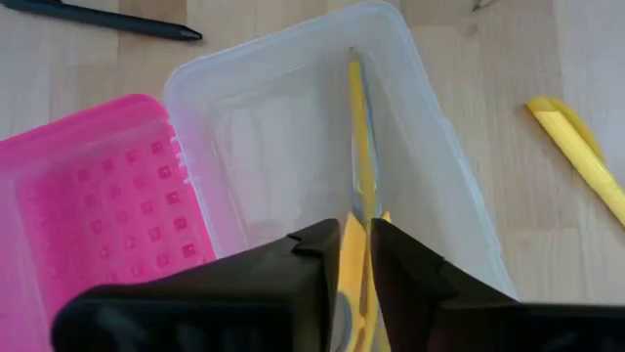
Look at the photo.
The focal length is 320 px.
Looking at the image, the black pen at [127, 25] is positioned relative to the yellow pen at [567, 130] in this vertical direction: up.
Left/right direction to push the yellow pen at [567, 130] to the black pen at [127, 25]: left.
